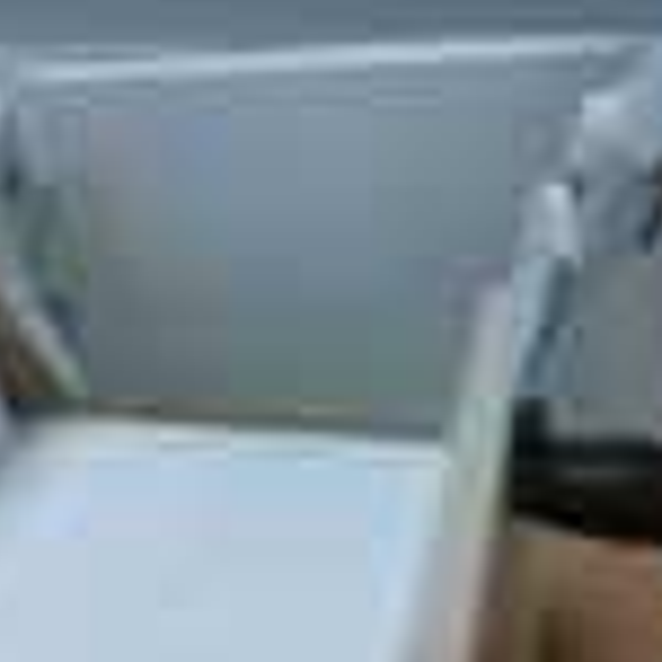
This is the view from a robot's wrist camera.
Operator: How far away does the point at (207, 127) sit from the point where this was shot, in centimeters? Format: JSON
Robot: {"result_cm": 44.4}
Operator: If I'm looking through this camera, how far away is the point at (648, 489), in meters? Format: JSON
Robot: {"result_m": 0.267}
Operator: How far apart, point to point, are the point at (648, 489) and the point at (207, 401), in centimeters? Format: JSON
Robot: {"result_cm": 31.7}
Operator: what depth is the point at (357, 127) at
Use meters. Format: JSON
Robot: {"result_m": 0.430}
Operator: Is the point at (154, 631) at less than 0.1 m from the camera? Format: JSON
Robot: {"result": false}
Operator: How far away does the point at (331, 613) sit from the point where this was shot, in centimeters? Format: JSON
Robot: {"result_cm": 30.5}
